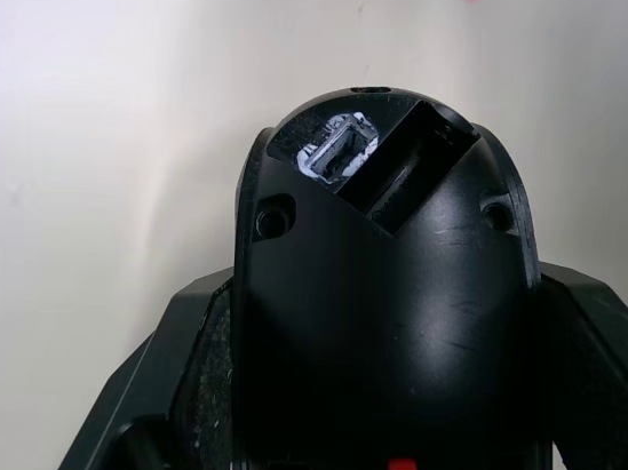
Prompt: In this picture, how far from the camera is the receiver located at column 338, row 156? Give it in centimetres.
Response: Roughly 8.6 cm

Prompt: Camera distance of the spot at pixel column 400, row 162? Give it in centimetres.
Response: Roughly 9.0 cm

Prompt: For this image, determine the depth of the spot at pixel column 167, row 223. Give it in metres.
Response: Roughly 0.151 m

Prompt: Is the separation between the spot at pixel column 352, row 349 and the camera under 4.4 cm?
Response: No

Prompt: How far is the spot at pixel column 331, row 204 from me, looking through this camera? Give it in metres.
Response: Roughly 0.082 m

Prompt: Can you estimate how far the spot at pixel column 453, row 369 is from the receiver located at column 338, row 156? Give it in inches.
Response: Roughly 1.7 in

